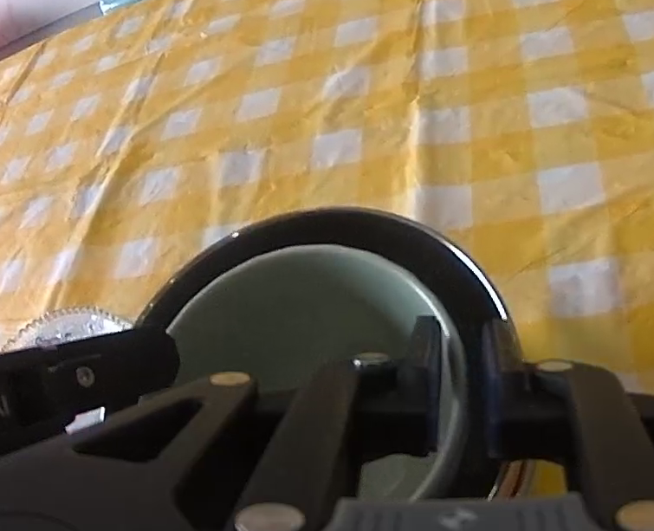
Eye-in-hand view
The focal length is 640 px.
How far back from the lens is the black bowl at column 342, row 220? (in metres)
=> 0.191 metres.
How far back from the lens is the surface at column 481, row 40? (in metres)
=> 0.383 metres.
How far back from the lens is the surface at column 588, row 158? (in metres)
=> 0.302 metres.
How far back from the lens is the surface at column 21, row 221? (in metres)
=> 0.479 metres.
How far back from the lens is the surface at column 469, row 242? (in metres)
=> 0.304 metres.
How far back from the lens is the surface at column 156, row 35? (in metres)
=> 0.561 metres.
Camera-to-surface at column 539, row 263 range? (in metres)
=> 0.282 metres.
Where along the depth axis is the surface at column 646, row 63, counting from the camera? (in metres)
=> 0.320 metres.
